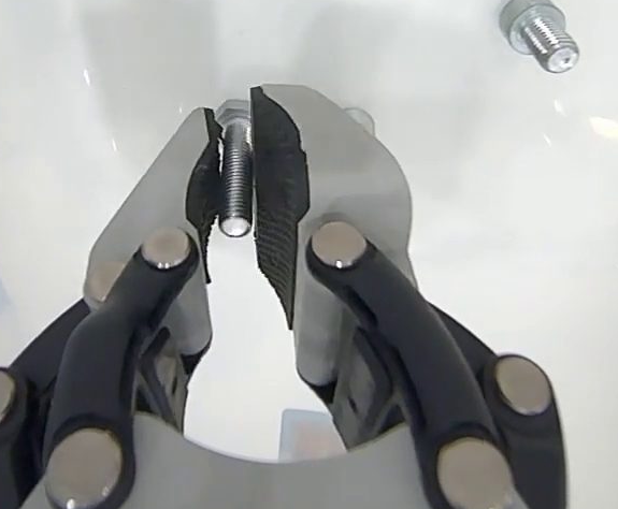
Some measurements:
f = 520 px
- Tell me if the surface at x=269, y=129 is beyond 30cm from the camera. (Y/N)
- N.
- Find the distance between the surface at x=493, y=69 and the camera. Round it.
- Around 12cm.
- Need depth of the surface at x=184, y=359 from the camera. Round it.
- Around 9cm.
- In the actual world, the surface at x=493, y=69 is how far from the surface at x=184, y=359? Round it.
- Around 10cm.
